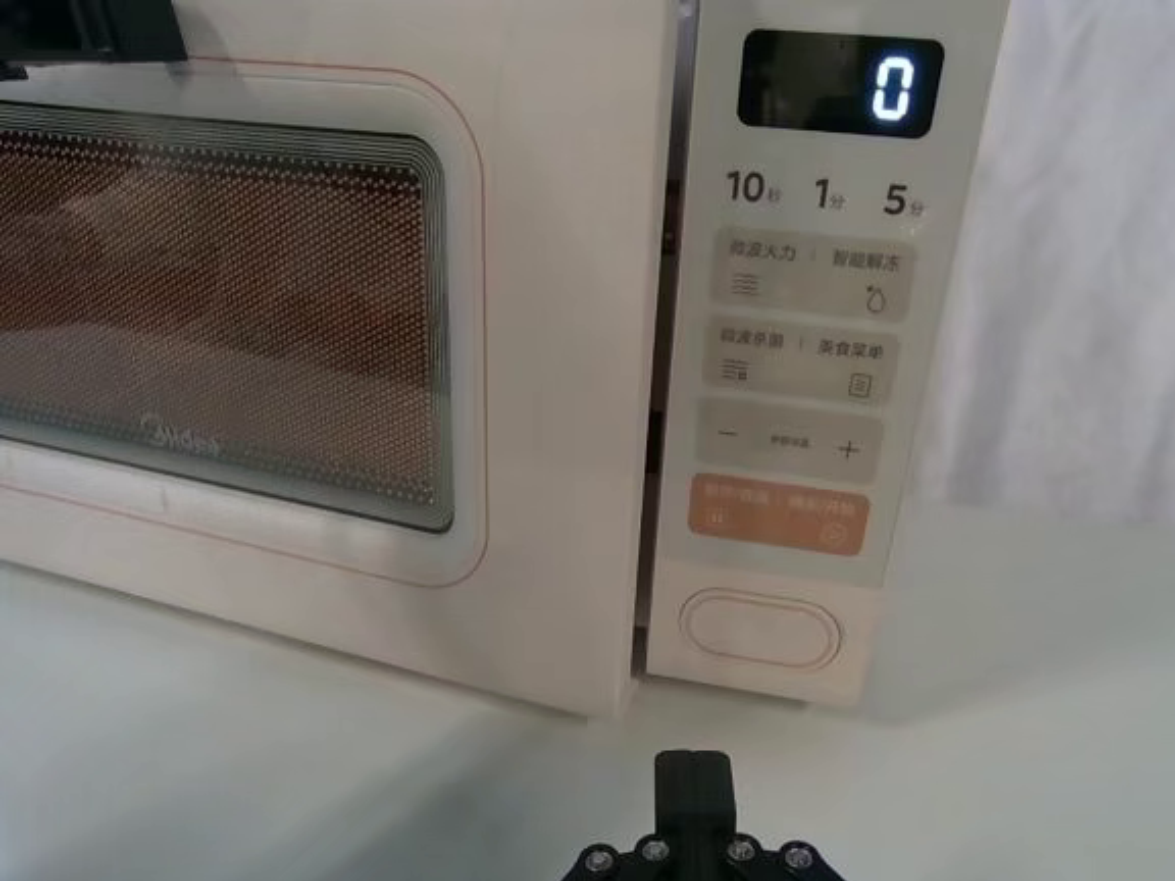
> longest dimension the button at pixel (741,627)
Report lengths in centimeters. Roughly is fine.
About 6 centimeters.
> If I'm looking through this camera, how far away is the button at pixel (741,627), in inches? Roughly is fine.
The camera is 11 inches from the button at pixel (741,627).
